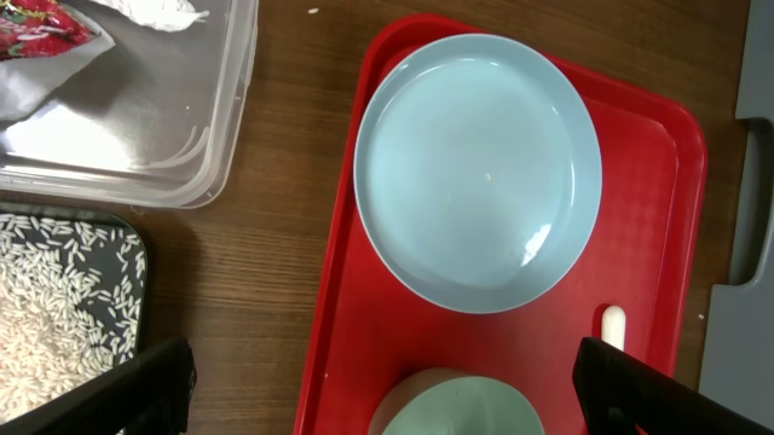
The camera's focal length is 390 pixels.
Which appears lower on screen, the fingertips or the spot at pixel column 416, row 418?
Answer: The spot at pixel column 416, row 418
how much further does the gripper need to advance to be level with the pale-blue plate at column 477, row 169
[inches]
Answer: ~7.6 inches
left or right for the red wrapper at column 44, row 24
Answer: Left
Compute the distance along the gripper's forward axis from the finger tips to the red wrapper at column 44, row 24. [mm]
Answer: ~128 millimetres
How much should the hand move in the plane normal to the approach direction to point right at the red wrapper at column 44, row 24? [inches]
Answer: Left: 6.2 inches / up: 2.9 inches
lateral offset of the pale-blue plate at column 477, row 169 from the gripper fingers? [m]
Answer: Right: 0.063 metres
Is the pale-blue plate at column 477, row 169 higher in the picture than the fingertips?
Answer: Yes
